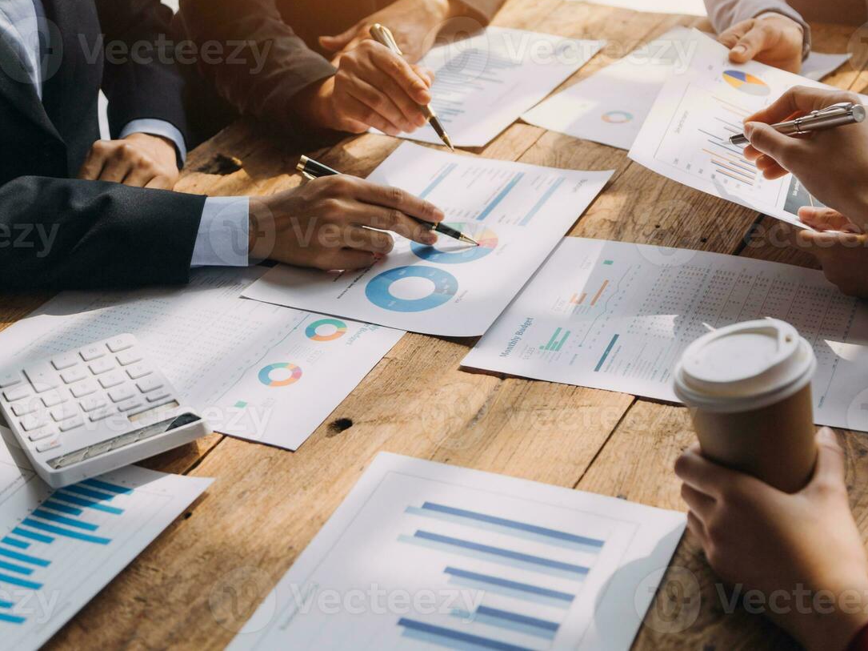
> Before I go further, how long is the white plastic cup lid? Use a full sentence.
A ruler laid along the white plastic cup lid would read about 7.5 centimetres.
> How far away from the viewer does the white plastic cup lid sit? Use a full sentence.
From the lens, the white plastic cup lid is about 67.0 centimetres away.
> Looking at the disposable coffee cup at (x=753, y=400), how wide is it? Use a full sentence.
A grasp on the disposable coffee cup at (x=753, y=400) requires a jaw opening of about 9.6 centimetres.
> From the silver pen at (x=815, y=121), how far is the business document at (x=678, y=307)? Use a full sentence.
The segment joining the silver pen at (x=815, y=121) and the business document at (x=678, y=307) has a length of 17.3 centimetres.
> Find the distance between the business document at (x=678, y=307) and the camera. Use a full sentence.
The distance between the camera and the business document at (x=678, y=307) comes out to 92.7 centimetres.
